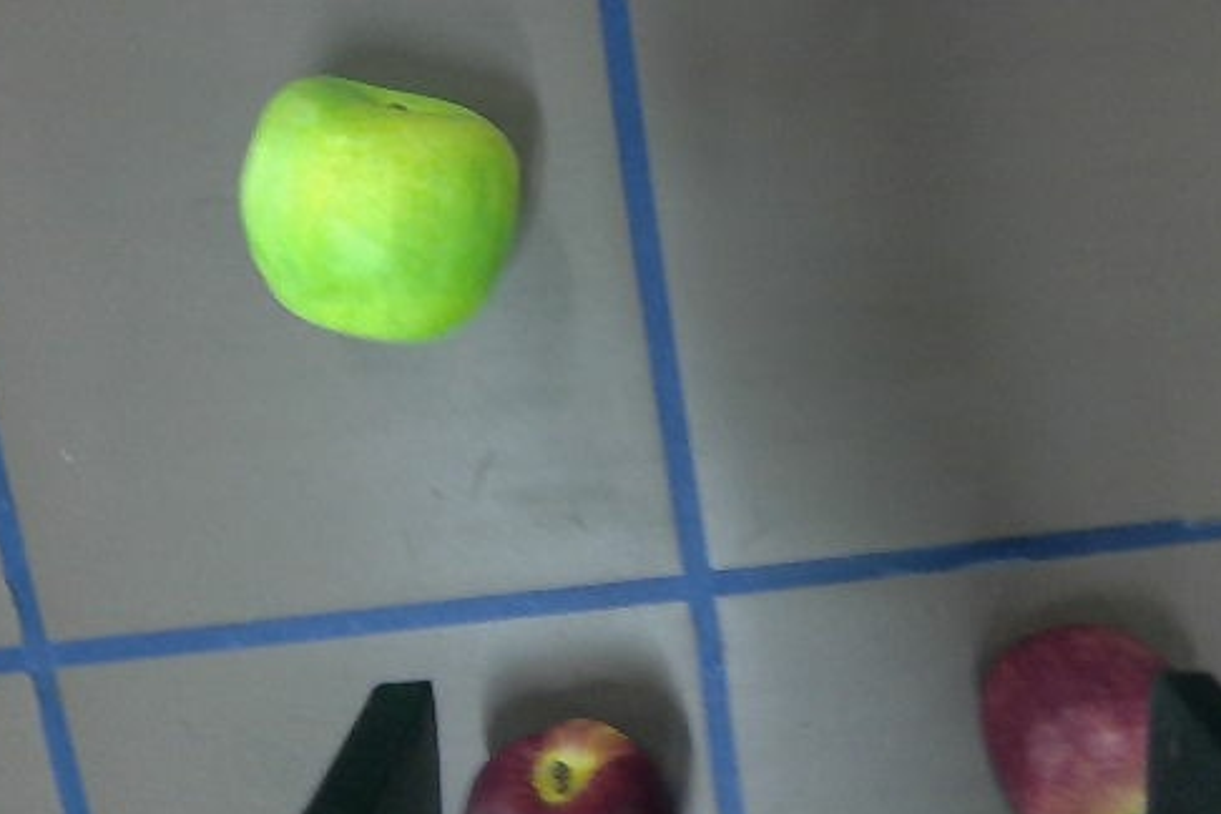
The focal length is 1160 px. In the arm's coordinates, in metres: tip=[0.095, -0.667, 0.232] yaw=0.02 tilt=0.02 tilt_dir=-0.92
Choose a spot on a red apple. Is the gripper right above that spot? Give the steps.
Red apple: pixel (569, 805)
Spot straight below the gripper: (729, 358)
Offset right in the image ≈ -0.055 m
Offset up in the image ≈ -0.136 m
Image right, in the arm's axes = (cos(yaw), sin(yaw)) = (cos(0.02), sin(0.02)) = (1.000, 0.020)
Image up, in the arm's axes = (-sin(yaw), cos(yaw)) = (-0.020, 1.000)
Move = offset right × image right + offset up × image up = -0.055 × (1.000, 0.020) + (-0.136) × (-0.020, 1.000) = (-0.052, -0.137) m
Goal = tip + move = (0.095, -0.667) + (-0.052, -0.137) = (0.043, -0.804) m
Distance to move = √((-0.052)² + (-0.137)²) = 0.147 m
Lined up (within 0.02 m)? 0.147 ≥ 0.02, so no
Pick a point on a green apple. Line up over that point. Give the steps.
Green apple: pixel (378, 192)
Spot straight below the gripper: (729, 358)
Offset right in the image ≈ -0.099 m
Offset up in the image ≈ 0.063 m
Image right, in the arm's axes = (cos(yaw), sin(yaw)) = (cos(0.02), sin(0.02)) = (1.000, 0.020)
Image up, in the arm's axes = (-sin(yaw), cos(yaw)) = (-0.020, 1.000)
Move = offset right × image right + offset up × image up = -0.099 × (1.000, 0.020) + 0.063 × (-0.020, 1.000) = (-0.100, 0.061) m
Goal = tip + move = (0.095, -0.667) + (-0.100, 0.061) = (-0.005, -0.606) m
Distance to move = √((-0.100)² + 0.061²) = 0.117 m
Lined up before moving (within 0.02 m)? 0.117 ≥ 0.02, so no
